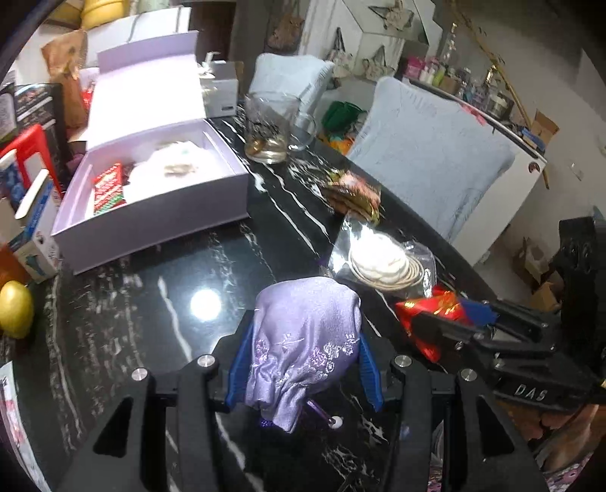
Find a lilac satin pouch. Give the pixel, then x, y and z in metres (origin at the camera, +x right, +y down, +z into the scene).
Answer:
[303, 341], at (0.001, 0.035, 0.090)

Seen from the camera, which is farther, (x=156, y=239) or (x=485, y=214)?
(x=485, y=214)

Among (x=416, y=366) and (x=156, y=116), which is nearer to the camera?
(x=416, y=366)

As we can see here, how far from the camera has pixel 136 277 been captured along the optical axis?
7.15 inches

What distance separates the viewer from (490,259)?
156.0 cm

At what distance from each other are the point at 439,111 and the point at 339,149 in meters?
1.033

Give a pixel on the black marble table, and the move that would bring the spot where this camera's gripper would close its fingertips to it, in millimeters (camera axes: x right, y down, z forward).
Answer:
(152, 295), offset (-133, 1, 44)

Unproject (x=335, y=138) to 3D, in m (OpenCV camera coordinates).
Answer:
(0.243, -0.829, 1.488)

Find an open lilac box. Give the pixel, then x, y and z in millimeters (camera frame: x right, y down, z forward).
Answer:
(152,201), at (-137, -50, 178)

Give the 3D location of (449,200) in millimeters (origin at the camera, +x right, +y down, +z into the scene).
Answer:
(368, -137, 481)

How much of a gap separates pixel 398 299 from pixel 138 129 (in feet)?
1.473

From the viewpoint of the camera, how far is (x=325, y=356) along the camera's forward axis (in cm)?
8.9

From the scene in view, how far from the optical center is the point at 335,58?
1.482m

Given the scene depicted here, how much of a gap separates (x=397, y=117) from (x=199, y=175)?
55.4 centimetres

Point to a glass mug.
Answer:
[269, 133]

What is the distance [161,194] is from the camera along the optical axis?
0.180 metres

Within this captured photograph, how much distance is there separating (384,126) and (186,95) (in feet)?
1.707

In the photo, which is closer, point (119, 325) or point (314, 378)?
point (314, 378)

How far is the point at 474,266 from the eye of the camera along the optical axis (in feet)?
4.706

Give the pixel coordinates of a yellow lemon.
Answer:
(15, 309)

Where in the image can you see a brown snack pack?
(352, 193)

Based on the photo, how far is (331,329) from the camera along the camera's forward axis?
0.095m

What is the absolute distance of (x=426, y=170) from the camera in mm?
511
